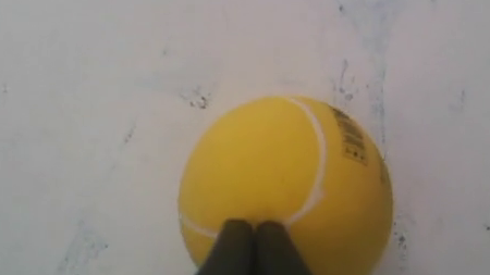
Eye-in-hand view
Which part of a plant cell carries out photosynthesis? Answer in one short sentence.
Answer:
Photosynthesis takes place in the chloroplasts.
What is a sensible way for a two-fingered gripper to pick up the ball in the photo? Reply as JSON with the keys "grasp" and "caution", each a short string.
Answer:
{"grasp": "open the fingers and close them on opposite sides, around the widest part", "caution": "approach gently so it does not roll away"}
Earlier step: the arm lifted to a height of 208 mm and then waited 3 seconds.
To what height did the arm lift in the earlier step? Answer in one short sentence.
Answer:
The arm lifted to a height of 208 mm.
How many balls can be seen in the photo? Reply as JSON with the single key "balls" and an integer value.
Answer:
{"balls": 1}
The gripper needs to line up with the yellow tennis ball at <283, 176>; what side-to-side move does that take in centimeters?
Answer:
Right 0.8 cm
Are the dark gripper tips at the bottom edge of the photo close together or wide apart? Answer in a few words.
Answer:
Close together
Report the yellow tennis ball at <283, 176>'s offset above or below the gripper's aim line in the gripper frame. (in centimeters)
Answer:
Up 1.1 cm
